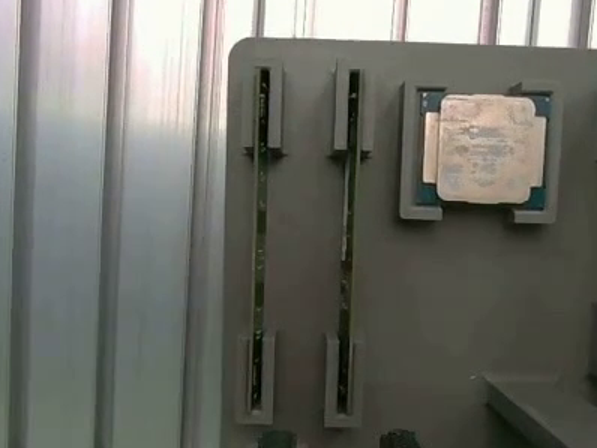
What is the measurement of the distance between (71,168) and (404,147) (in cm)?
14.4

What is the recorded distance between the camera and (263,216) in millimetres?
248

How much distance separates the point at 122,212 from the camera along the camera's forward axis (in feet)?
0.85

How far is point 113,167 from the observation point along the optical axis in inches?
10.27

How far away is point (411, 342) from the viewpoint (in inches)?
9.96

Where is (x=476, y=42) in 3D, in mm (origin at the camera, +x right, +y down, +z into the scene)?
(77, -78, 261)

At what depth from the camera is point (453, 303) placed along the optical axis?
9.97 inches

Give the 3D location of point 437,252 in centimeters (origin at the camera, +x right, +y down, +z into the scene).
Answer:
(5.9, 1.2, 25.3)

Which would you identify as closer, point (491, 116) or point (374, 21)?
point (491, 116)

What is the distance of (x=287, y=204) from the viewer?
25.3cm

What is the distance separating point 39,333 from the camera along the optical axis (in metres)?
0.26

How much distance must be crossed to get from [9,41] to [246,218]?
12.9cm

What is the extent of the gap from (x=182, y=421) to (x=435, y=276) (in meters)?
0.13

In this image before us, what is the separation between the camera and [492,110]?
240 mm

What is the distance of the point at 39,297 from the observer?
261 millimetres

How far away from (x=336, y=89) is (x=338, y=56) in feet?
0.09

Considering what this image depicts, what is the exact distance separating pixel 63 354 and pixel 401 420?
0.15 metres

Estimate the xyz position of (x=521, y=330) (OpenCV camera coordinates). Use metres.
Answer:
(0.097, 0.046, 0.254)

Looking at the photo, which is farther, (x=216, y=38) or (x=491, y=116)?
(x=216, y=38)

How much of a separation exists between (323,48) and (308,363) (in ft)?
0.44
